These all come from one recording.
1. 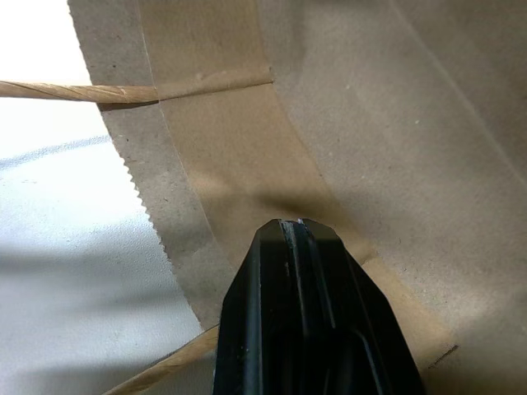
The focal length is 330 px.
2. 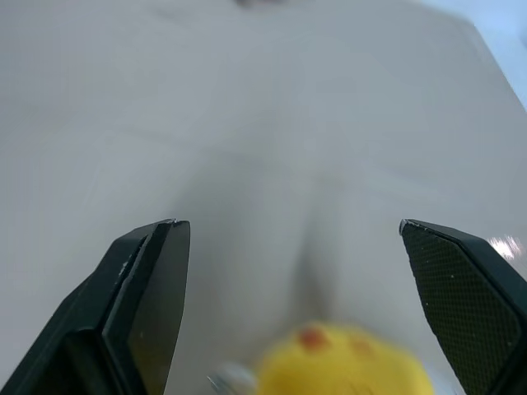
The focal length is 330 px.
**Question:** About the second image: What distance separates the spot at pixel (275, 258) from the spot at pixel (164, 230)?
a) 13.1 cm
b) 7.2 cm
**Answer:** a) 13.1 cm

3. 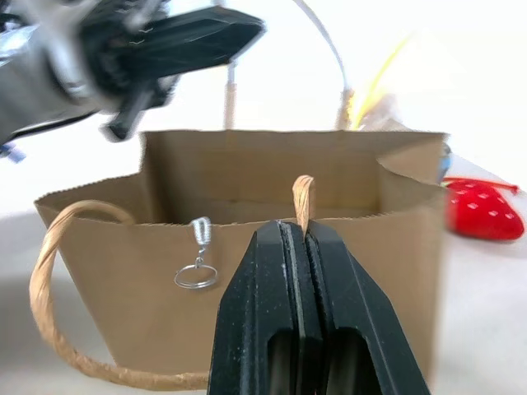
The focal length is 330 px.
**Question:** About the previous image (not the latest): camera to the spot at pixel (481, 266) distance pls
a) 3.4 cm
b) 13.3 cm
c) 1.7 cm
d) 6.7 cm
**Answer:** d) 6.7 cm

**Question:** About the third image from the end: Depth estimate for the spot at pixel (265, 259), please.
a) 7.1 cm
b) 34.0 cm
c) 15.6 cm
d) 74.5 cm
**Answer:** a) 7.1 cm

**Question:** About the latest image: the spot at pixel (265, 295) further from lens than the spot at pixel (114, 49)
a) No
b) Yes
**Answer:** a) No

